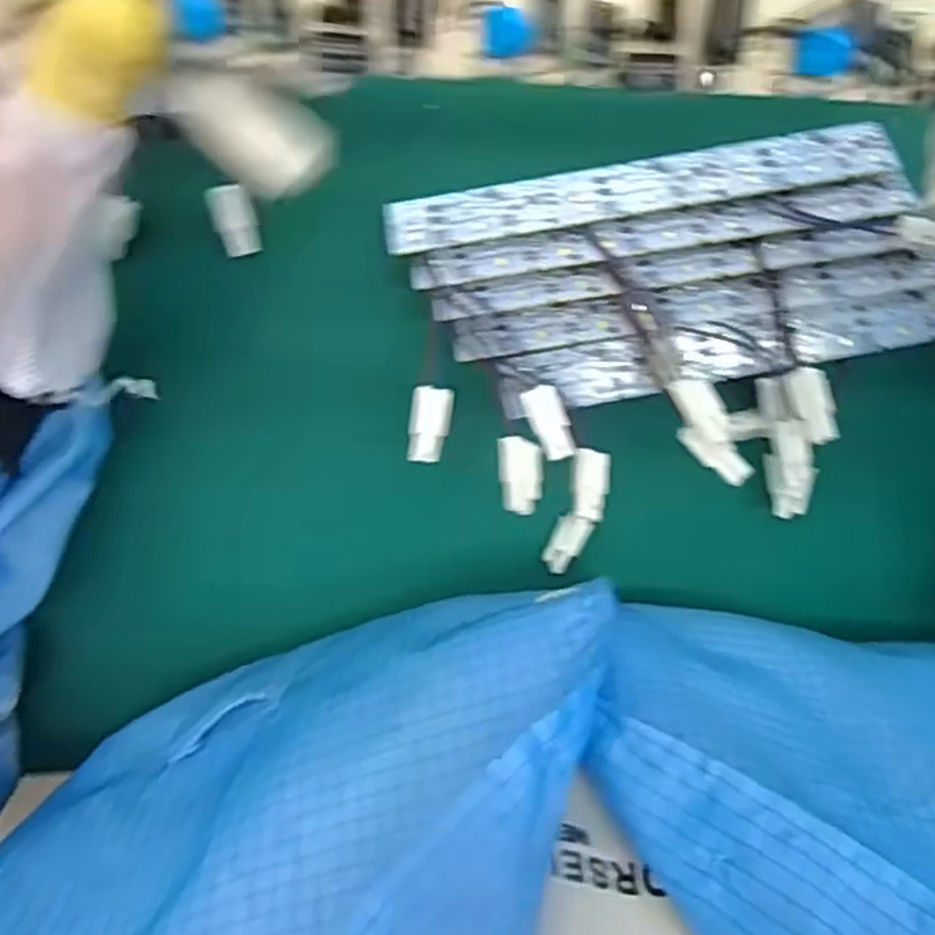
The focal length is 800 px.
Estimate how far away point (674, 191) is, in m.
0.30
